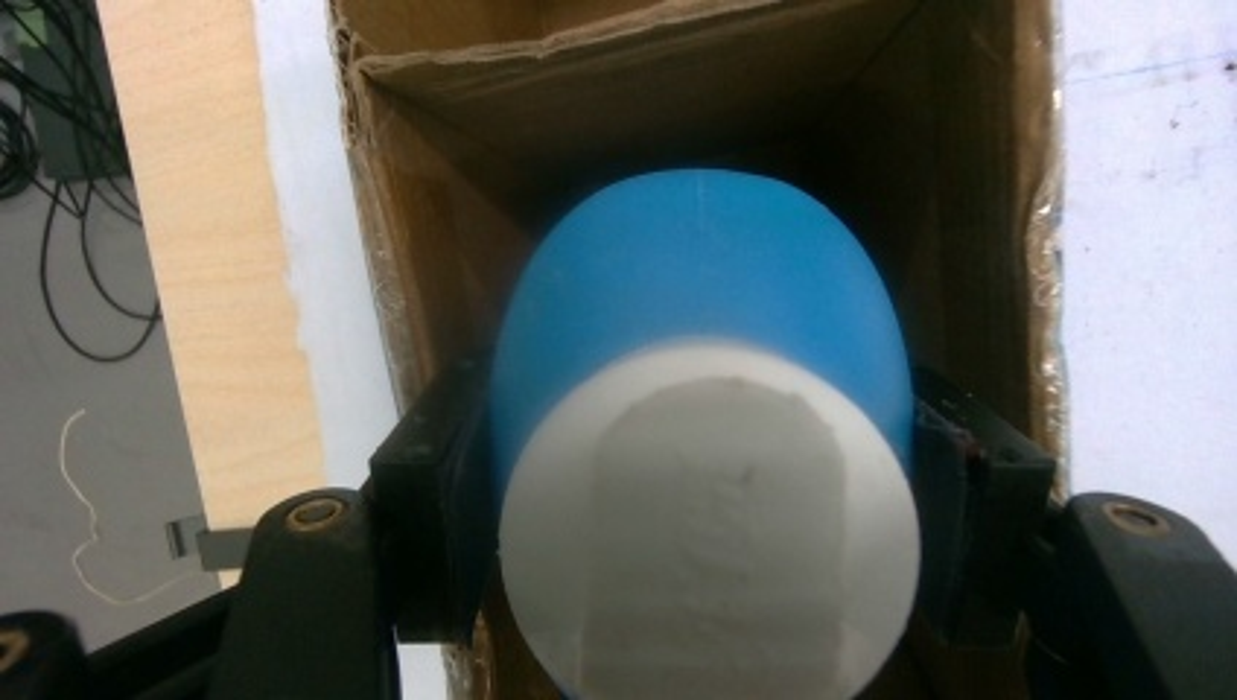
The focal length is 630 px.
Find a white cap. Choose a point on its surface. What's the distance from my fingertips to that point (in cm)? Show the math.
Where the fingertips would meet: pixel (676, 387), depth ~ 11.2 cm
White cap: pixel (710, 529), depth ~ 6.1 cm
Forward = object depth - fingertip depth = 6.1 - 11.2 = -5.1 cm
Right of the fingertips ~ -0.2 cm
Down from the fingertips ~ 1.1 cm
Straight-line distance = sqrt(forward**2 + right**2 + down**2) = sqrt((-5.1)**2 + (-0.2)**2 + 1.1**2) = 5.2 cm
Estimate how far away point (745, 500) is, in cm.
6.1
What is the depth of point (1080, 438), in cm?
23.7
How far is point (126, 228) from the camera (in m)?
1.100
